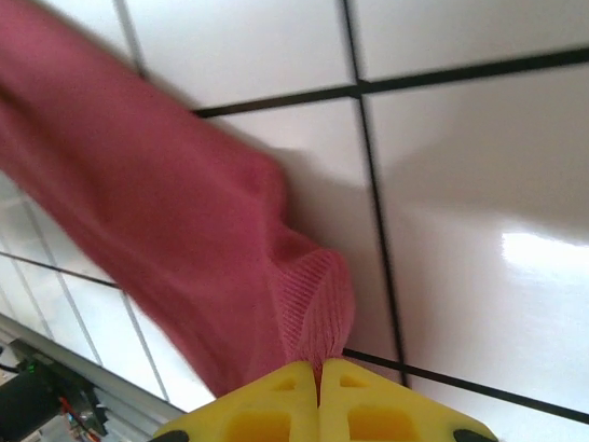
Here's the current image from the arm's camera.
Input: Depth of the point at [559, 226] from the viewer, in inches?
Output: 4.1 in from the camera.
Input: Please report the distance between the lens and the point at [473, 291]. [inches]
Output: That's 4.9 in.
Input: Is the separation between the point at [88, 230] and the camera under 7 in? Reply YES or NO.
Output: NO
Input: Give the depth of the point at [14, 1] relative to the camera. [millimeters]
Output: That's 207 mm.
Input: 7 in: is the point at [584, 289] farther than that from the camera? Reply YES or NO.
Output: NO
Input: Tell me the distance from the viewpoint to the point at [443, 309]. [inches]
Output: About 5.3 in from the camera.
